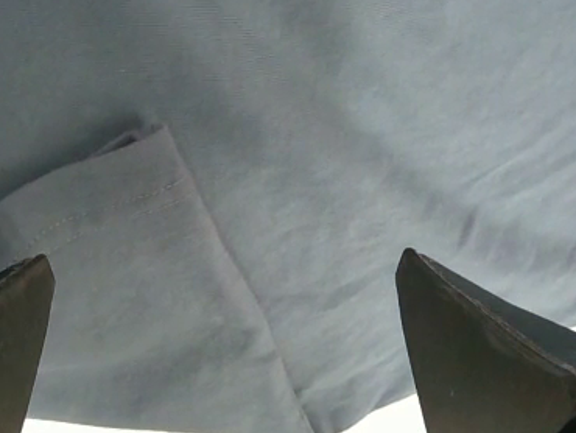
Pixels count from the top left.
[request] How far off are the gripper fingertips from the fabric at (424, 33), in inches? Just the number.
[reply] 3.9
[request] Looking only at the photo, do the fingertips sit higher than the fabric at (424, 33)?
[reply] no
